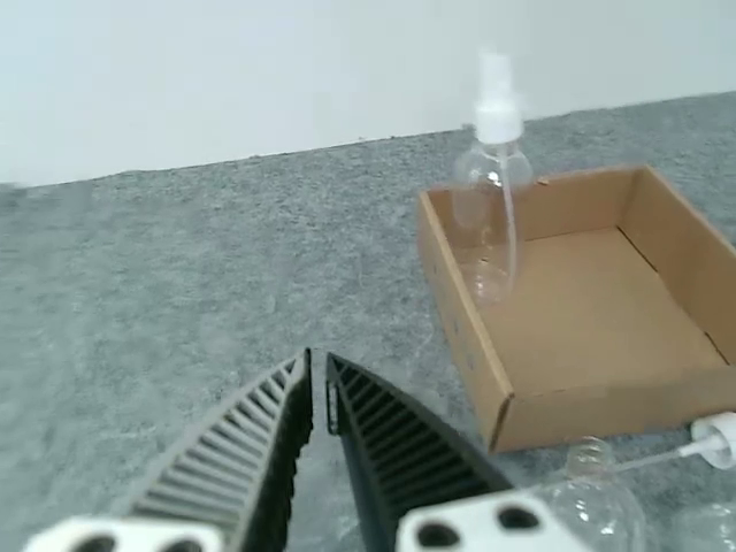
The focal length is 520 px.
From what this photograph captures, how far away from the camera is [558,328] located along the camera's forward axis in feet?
1.194

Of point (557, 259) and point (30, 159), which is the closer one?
point (557, 259)

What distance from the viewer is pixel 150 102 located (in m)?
0.560

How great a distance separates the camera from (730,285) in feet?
1.043

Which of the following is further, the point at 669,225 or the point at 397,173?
the point at 397,173

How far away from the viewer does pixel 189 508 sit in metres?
0.081

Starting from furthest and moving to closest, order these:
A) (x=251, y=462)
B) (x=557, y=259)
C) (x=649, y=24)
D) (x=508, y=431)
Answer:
1. (x=649, y=24)
2. (x=557, y=259)
3. (x=508, y=431)
4. (x=251, y=462)

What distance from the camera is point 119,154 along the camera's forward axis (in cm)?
59.0

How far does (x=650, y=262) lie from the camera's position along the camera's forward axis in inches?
15.80

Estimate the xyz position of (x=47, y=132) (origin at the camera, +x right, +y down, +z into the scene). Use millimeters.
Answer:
(-345, -160, 563)

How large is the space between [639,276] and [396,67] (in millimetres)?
342

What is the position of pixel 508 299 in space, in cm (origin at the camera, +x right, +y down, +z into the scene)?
(10.5, 1.4, 38.5)

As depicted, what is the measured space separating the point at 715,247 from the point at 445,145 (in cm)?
29.4

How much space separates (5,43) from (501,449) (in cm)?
56.8

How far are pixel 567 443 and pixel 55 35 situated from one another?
0.564 metres

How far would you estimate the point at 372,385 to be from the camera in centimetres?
11.5

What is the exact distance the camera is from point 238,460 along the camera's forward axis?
91 mm

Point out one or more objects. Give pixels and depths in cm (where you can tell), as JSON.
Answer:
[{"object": "capped bottle", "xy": [493, 194]}, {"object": "cardboard box", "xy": [597, 409], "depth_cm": 27.1}]
